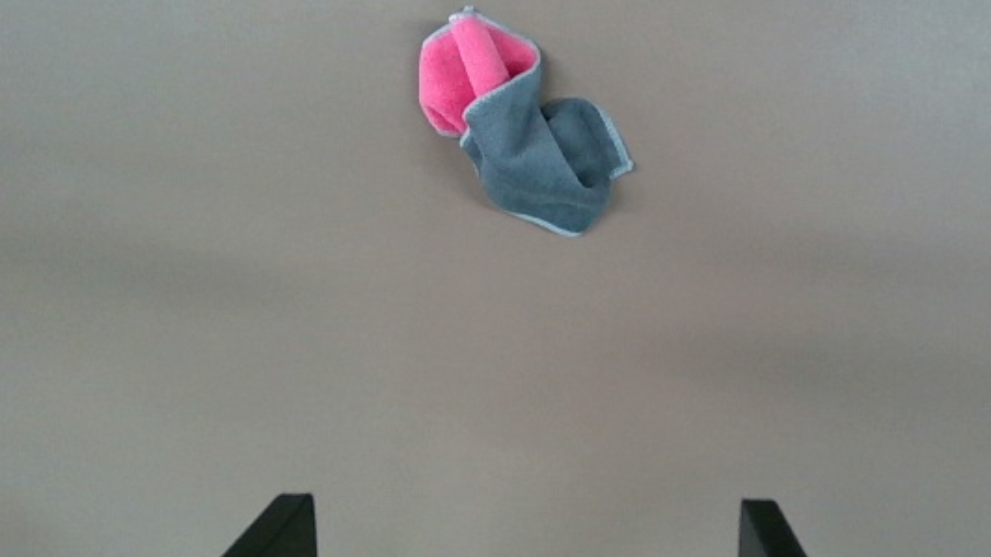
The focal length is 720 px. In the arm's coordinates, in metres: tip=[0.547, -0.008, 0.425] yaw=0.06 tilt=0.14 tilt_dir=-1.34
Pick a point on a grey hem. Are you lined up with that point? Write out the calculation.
Grey hem: pixel (546, 218)
Where the gripper would land: (549, 200)
Offset right in the image ≈ -0.003 m
Offset up in the image ≈ -0.022 m
Image right, in the arm's axes = (cos(yaw), sin(yaw)) = (cos(0.06), sin(0.06)) = (0.998, 0.060)
Image up, in the arm's axes = (-sin(yaw), cos(yaw)) = (-0.060, 0.998)
Move = offset right · image right + offset up · image up = -0.003 · (0.998, 0.060) + (-0.022) · (-0.060, 0.998) = (-0.002, -0.022) m
New position = tip + move = (0.547, -0.008) + (-0.002, -0.022) = (0.545, -0.030) m
Length of the move = √((-0.002)² + (-0.022)²) = 0.022 m
Lined up (within 0.02 m)? 0.022 ≥ 0.02, so no
